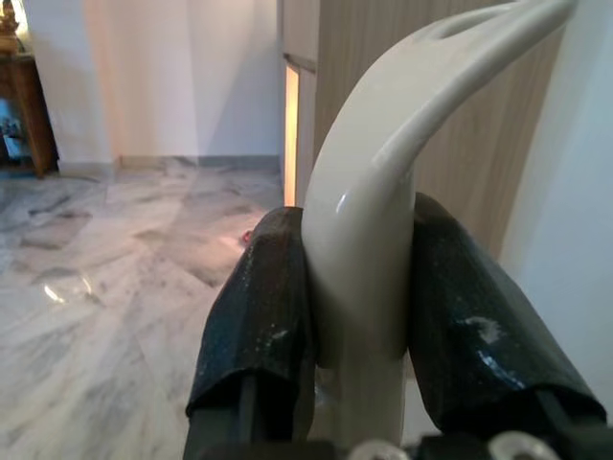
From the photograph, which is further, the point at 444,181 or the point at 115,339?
the point at 115,339

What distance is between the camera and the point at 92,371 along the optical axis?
1007mm

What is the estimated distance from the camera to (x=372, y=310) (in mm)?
69

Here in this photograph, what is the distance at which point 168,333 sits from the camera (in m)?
1.146

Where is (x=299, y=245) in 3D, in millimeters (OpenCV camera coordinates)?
(-1, 4, 73)

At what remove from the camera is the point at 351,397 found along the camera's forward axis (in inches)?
3.06

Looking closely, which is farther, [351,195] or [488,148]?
[488,148]

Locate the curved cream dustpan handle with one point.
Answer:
(378, 182)

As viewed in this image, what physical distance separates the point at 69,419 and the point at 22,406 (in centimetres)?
12.8

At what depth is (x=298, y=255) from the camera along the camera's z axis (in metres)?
0.071

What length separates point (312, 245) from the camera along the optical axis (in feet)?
0.228

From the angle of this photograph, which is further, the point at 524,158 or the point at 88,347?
the point at 88,347

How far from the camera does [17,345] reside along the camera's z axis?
1085mm

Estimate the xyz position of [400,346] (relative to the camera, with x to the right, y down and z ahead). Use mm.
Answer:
(18, 24, 75)

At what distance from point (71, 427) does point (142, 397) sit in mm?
150

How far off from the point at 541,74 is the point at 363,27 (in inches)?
14.07

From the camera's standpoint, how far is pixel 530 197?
0.822 meters

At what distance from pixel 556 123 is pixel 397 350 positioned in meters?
0.867
